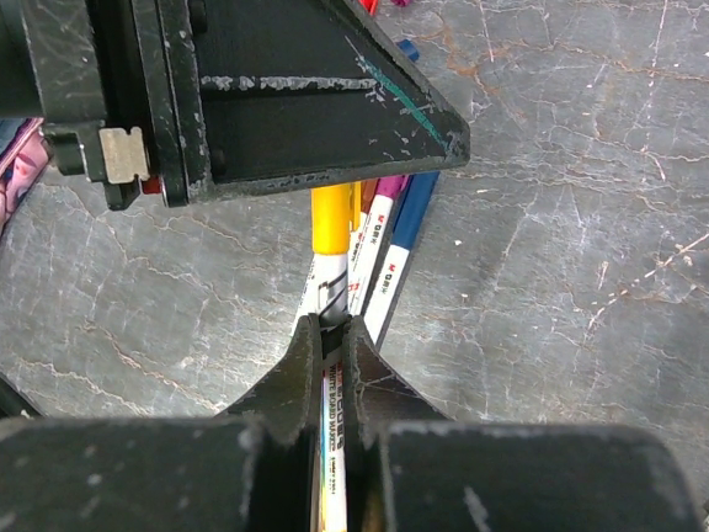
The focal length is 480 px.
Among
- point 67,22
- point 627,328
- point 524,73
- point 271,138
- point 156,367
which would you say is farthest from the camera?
point 156,367

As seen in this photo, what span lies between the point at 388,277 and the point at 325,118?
12.3cm

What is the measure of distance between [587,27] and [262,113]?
0.634 feet

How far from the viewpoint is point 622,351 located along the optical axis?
0.693ft

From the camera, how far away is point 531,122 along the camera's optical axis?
233 millimetres

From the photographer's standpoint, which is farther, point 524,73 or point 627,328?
point 524,73

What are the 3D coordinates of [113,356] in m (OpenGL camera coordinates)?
(-0.146, -0.055, -0.285)

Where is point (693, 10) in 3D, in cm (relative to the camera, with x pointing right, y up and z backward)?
(15.1, 11.3, -21.9)

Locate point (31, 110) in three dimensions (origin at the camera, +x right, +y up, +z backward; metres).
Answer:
(-0.069, 0.033, -0.101)

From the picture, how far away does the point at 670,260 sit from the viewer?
210mm

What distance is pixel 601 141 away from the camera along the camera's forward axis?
8.80 inches

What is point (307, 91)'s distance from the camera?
0.382 feet

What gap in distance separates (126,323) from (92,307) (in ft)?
0.092

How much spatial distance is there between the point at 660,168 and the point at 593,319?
0.239 ft

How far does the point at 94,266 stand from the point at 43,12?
9.84 inches

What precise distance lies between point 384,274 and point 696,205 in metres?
0.138

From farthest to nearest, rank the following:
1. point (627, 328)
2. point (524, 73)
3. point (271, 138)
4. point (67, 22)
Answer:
point (524, 73), point (627, 328), point (271, 138), point (67, 22)

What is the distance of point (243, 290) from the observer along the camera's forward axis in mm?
266

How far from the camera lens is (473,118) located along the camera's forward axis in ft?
0.790

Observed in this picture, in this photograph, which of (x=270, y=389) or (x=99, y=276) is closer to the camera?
(x=270, y=389)

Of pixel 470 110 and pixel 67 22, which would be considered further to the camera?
pixel 470 110

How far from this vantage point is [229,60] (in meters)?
0.106

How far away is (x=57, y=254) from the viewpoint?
1.005 feet
